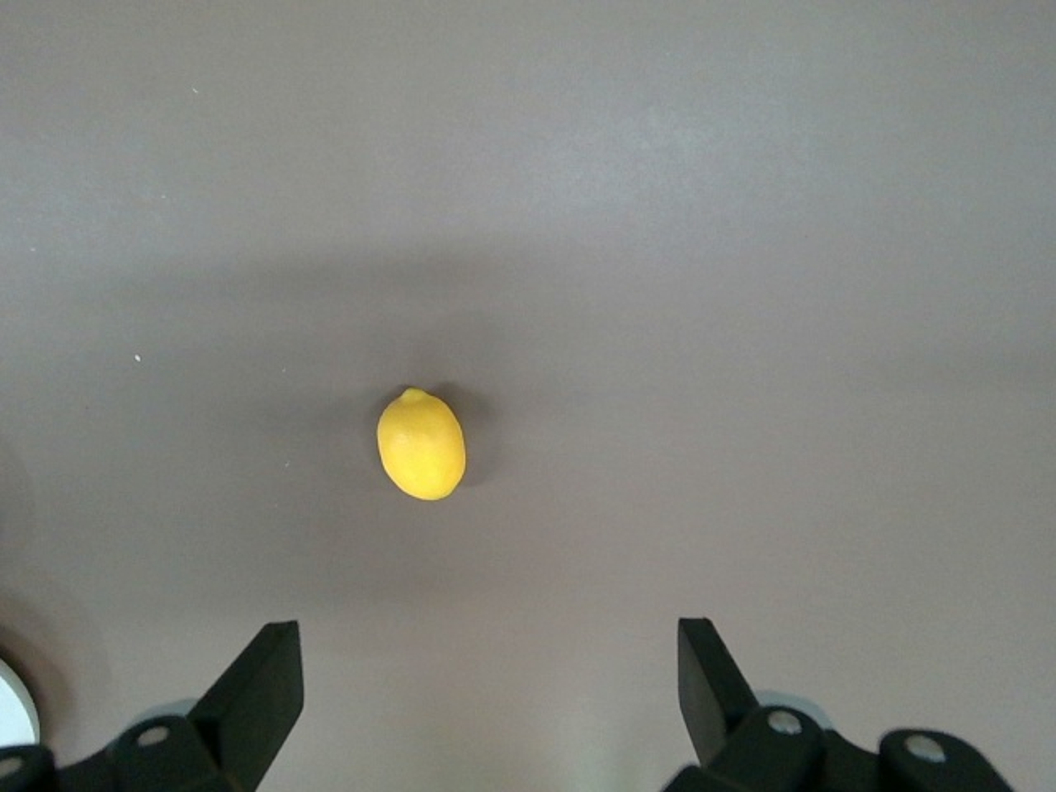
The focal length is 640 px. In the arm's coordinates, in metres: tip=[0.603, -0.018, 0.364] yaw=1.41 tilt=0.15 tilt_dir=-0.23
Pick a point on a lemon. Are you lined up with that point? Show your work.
Lemon: at (419, 433)
Where the gripper would land: (518, 351)
Error right in the picture ≈ -0.075 m
Error up in the picture ≈ -0.052 m
Picture right, in the arm's axes = (cos(yaw), sin(yaw)) = (cos(1.41), sin(1.41)) = (0.160, 0.987)
Picture up, in the arm's axes = (-sin(yaw), cos(yaw)) = (-0.987, 0.160)
Move = error right × picture right + error up × picture up = -0.075 × (0.160, 0.987) + (-0.052) × (-0.987, 0.160) = (0.039, -0.082) m
New position = tip + move = (0.603, -0.018) + (0.039, -0.082) = (0.642, -0.100) m
Length of the move = √(0.039² + (-0.082)²) = 0.091 m
Lined up (within 0.02 m)? 0.091 ≥ 0.02, so no
